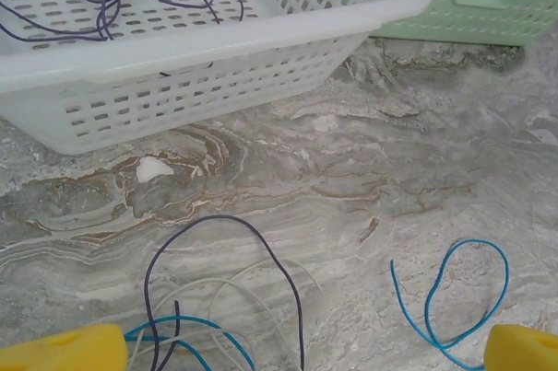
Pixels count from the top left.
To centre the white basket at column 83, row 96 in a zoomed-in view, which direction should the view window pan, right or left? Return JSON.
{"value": "left"}
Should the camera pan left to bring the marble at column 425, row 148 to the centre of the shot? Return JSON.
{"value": "no"}
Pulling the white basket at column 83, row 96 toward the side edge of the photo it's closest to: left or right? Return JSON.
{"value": "left"}
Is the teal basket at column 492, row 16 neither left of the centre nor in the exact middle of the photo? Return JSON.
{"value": "yes"}
